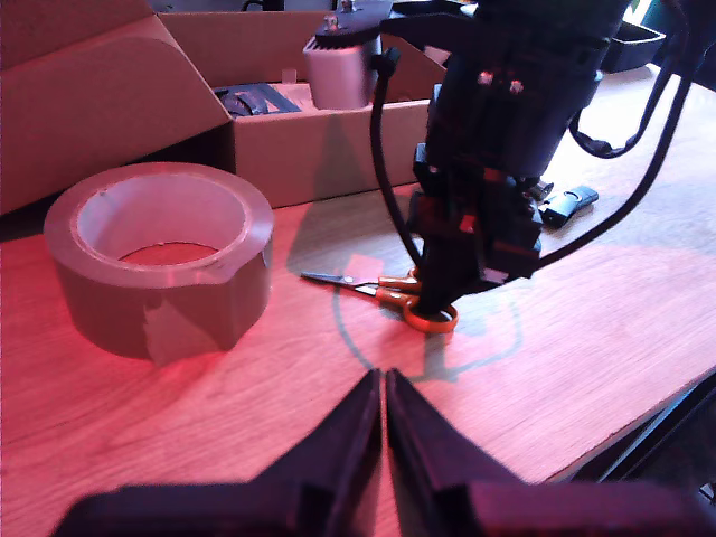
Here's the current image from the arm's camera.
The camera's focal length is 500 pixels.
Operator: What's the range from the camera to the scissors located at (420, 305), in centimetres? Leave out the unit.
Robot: 28.5
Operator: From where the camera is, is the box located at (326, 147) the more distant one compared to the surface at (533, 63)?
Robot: Yes.
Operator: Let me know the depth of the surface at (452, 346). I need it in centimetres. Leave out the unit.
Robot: 28.4
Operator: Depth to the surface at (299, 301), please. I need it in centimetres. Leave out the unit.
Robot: 29.2
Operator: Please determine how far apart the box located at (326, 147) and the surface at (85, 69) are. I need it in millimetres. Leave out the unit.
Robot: 144
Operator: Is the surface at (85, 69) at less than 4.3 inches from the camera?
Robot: No.
